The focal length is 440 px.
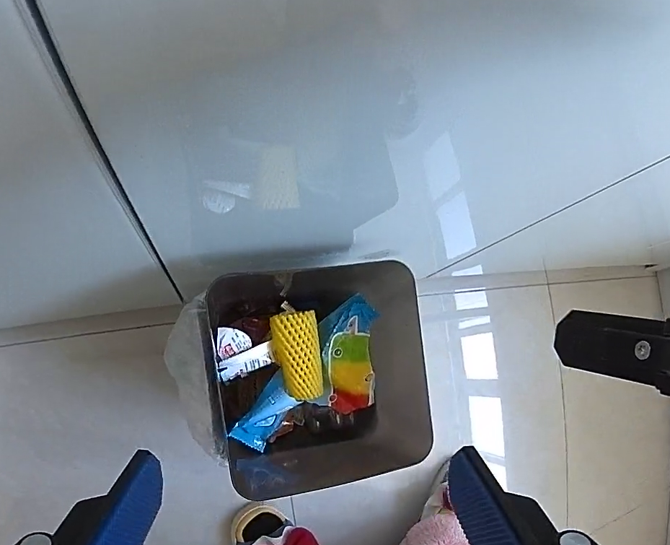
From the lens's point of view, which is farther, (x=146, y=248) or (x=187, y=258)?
(x=187, y=258)

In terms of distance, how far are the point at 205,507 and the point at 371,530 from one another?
0.936ft

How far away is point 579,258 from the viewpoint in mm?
707

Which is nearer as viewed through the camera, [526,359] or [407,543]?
[407,543]

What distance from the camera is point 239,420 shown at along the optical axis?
433 mm

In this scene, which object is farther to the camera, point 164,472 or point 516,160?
point 164,472

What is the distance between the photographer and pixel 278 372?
0.456 m

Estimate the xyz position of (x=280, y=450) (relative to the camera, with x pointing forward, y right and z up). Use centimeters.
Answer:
(46.1, -5.9, -19.6)

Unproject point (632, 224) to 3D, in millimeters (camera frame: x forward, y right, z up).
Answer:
(476, 381, 75)

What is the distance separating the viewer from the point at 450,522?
589 millimetres

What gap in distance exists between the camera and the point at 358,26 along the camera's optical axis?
0.137m

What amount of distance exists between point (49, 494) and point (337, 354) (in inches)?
21.55

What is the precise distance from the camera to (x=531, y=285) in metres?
0.839

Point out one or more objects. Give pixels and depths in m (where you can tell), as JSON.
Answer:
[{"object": "tiled floor", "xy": [18, 408], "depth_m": 0.568}, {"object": "trash bin", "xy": [400, 408], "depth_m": 0.440}, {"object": "blue snack wrapper", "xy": [344, 365], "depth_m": 0.464}, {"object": "yellow foam net", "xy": [297, 353]}]

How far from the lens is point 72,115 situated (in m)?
0.149

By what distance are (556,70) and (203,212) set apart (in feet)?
0.756

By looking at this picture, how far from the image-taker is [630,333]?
104 millimetres

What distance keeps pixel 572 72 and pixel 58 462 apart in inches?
30.92
